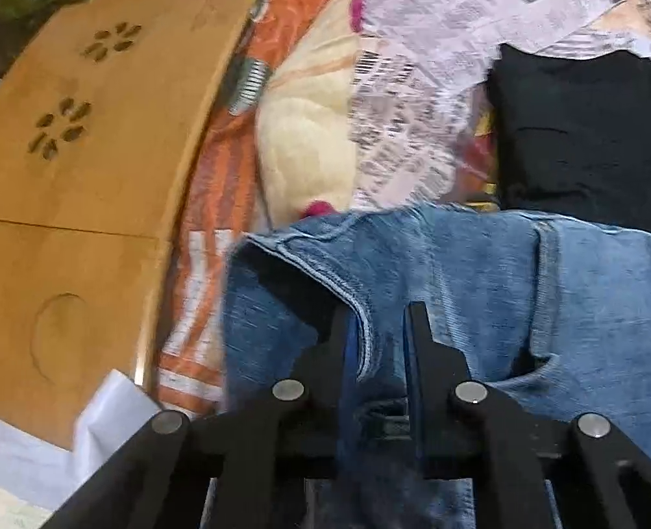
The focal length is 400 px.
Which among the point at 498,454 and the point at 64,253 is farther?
the point at 64,253

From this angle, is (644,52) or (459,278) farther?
(644,52)

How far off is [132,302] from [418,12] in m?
0.357

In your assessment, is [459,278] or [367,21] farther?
[367,21]

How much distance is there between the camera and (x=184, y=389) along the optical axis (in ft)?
0.907

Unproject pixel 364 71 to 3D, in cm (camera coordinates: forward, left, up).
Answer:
(31.8, -3.1, 16.8)

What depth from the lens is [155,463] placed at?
0.228ft

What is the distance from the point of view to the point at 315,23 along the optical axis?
0.427 m

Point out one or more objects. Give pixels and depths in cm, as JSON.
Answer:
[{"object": "black garment", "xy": [609, 134], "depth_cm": 23.1}, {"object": "blue jeans", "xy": [609, 316], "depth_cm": 13.5}, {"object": "wooden lap table", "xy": [78, 160], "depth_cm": 29.9}]

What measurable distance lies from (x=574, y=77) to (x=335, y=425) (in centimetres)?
32.8

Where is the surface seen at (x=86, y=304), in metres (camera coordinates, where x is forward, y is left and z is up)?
(0.254, 0.176, -0.034)

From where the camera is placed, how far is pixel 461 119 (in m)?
0.287

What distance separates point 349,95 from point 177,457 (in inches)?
11.82

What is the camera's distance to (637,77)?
24.4 cm

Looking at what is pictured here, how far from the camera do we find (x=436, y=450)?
71 millimetres

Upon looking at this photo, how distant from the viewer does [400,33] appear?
321 millimetres

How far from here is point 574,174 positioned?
226 millimetres

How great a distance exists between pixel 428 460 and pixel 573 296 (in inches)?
4.32
